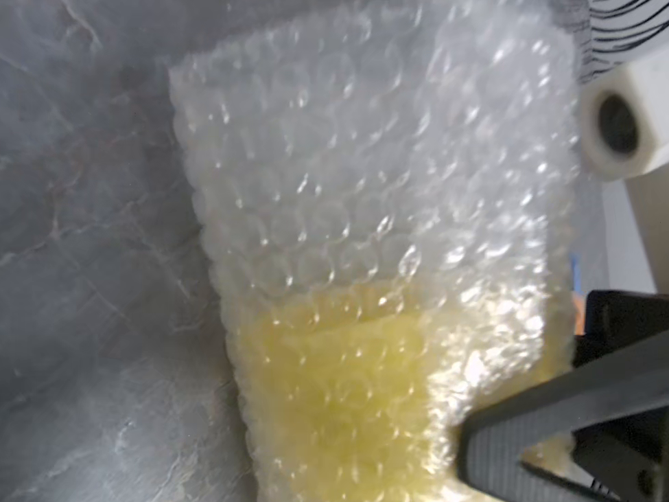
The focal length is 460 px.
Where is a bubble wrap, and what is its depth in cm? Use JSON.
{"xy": [373, 128], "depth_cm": 10.1}
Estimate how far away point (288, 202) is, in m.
0.11
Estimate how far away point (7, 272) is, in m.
0.10
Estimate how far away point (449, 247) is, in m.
0.11
